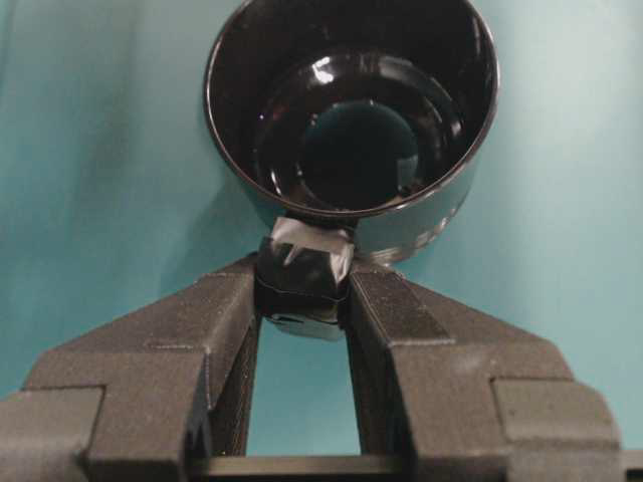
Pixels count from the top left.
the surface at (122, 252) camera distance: 21 centimetres.
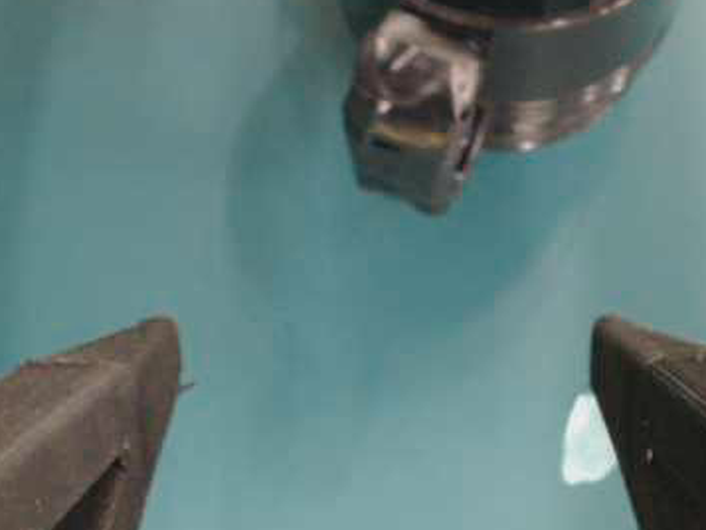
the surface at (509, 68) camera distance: 23 centimetres.
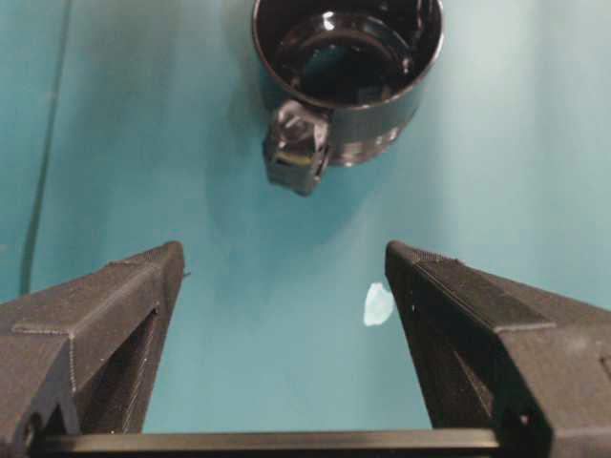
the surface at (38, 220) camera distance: 28 centimetres.
